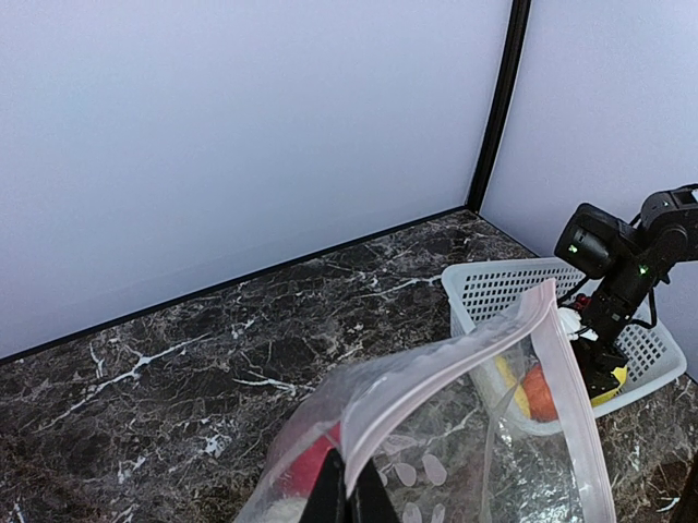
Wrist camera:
> depth of pixel (86, 424)
In inches, please.
14.1 in from the camera.
> depth of pixel (581, 425)
In inches, please.
4.9 in from the camera.
> depth of pixel (237, 174)
In inches, please.
20.6 in from the camera.
> depth of pixel (343, 210)
In inches, please.
26.8 in from the camera.
> depth of pixel (429, 146)
In inches, please.
28.2 in from the camera.
> depth of pixel (187, 403)
In inches, please.
16.1 in from the camera.
> Find the distance between pixel (315, 274) and the camera. In inches, please.
That's 24.6 in.
> How far off is pixel (237, 174) from pixel (343, 210) (inches)?
Straight line: 8.9 in.
